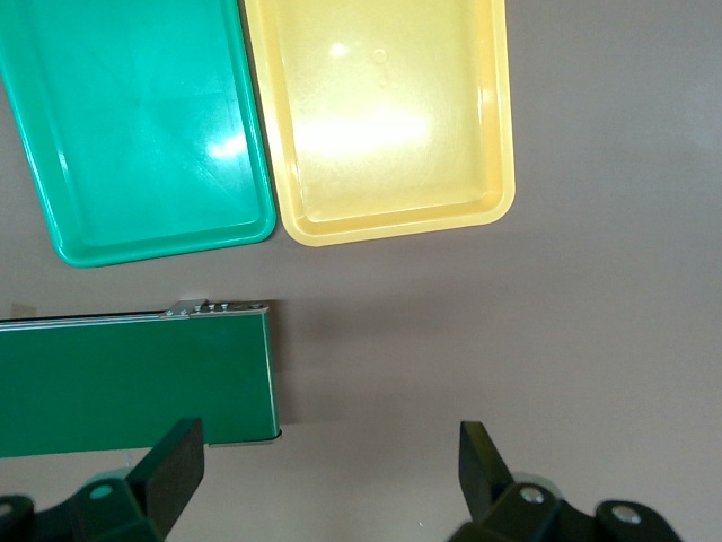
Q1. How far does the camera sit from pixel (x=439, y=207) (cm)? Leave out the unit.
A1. 51.7

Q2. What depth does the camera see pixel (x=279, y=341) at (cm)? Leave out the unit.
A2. 54.6

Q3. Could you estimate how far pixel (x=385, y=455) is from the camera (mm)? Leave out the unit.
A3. 587

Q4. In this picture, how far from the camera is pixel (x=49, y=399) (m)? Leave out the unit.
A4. 0.476

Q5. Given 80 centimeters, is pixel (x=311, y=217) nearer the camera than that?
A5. Yep.

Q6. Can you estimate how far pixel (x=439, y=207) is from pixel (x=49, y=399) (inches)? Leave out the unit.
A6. 19.2

